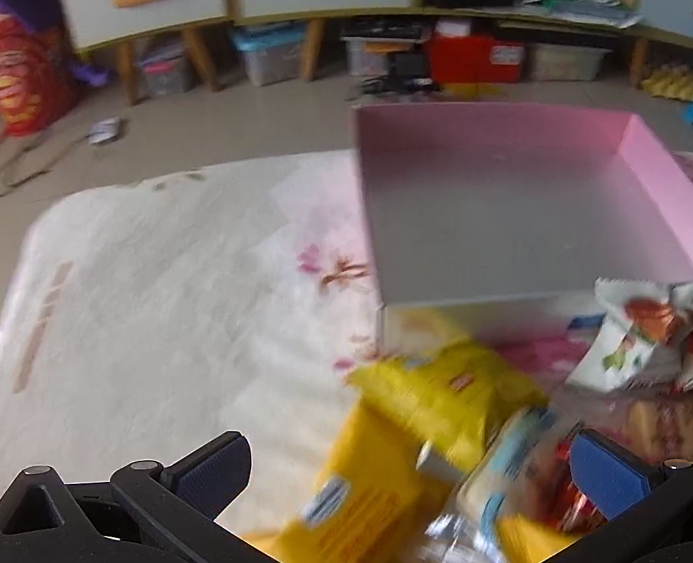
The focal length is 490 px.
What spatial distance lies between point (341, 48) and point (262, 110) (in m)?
0.266

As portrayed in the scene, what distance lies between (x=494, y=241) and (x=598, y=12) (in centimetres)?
96.3

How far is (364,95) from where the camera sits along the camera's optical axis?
1056 mm

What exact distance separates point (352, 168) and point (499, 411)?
0.248 m

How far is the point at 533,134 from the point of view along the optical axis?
38.5cm

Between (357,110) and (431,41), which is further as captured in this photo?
(431,41)

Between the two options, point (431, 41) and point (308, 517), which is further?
point (431, 41)

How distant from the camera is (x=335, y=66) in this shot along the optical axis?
1.147 meters

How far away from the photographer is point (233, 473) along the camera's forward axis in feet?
0.405

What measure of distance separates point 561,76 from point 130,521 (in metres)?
1.314

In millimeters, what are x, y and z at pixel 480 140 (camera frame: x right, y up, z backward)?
(109, 120, -389)

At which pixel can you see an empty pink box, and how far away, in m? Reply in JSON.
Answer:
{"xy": [663, 176], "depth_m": 0.334}

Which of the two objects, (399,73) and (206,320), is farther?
(399,73)

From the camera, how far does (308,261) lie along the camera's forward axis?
32.5cm

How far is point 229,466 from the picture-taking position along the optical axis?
0.123 metres

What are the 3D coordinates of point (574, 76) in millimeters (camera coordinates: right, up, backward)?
(576, 552, -1109)

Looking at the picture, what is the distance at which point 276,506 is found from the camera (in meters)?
0.226

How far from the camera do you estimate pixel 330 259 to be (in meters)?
0.326
